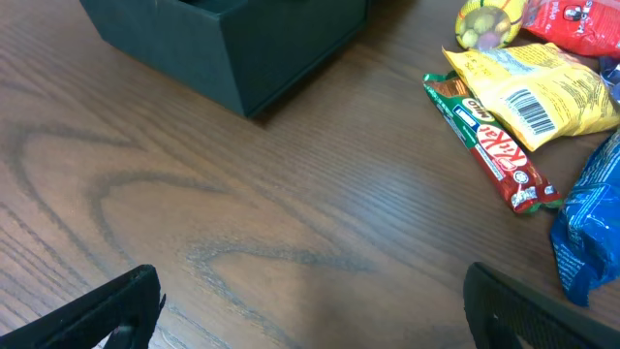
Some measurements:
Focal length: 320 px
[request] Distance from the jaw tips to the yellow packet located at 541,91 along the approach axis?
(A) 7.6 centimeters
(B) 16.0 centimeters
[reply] (B) 16.0 centimeters
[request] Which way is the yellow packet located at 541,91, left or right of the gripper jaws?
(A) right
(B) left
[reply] (A) right
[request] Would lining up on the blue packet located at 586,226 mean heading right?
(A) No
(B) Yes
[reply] (B) Yes
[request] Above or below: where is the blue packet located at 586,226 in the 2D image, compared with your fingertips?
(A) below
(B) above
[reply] (B) above
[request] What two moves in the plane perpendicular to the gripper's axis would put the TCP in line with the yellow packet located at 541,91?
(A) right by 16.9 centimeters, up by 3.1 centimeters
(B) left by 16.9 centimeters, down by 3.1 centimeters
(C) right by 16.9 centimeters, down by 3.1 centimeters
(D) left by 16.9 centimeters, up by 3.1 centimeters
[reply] (A) right by 16.9 centimeters, up by 3.1 centimeters
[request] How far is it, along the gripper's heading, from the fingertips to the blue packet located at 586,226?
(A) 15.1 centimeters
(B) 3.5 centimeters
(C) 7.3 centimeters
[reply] (C) 7.3 centimeters
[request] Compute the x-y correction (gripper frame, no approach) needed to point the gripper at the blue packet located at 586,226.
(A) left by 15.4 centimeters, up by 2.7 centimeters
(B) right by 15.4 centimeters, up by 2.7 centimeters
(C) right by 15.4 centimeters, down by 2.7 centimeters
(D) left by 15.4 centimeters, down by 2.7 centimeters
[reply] (C) right by 15.4 centimeters, down by 2.7 centimeters
